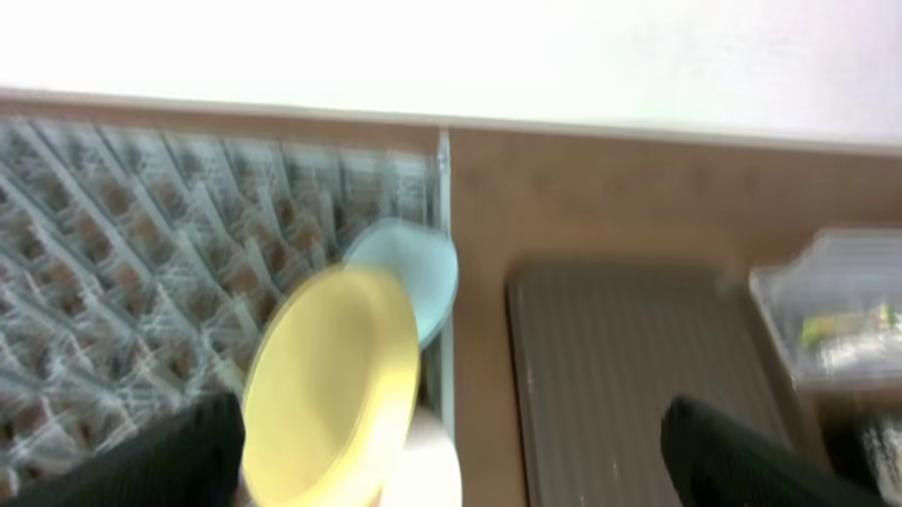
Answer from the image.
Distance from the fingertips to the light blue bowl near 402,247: 272 millimetres.
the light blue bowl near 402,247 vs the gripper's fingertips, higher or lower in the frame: Higher.
